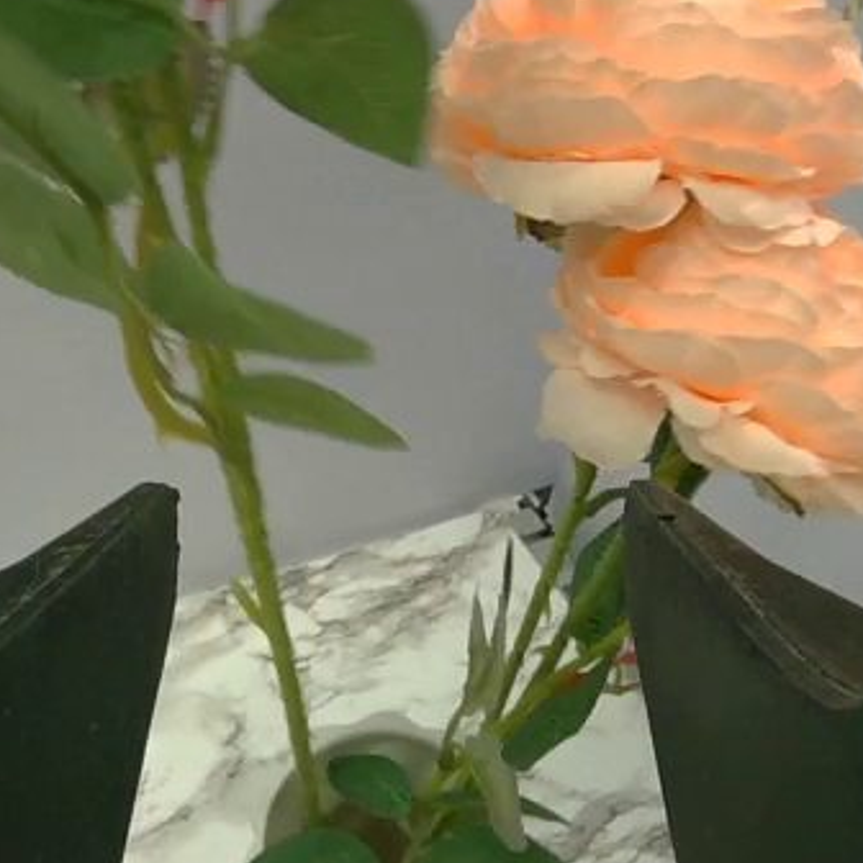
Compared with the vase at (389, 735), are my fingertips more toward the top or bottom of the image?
top
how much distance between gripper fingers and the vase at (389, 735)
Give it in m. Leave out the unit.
0.148
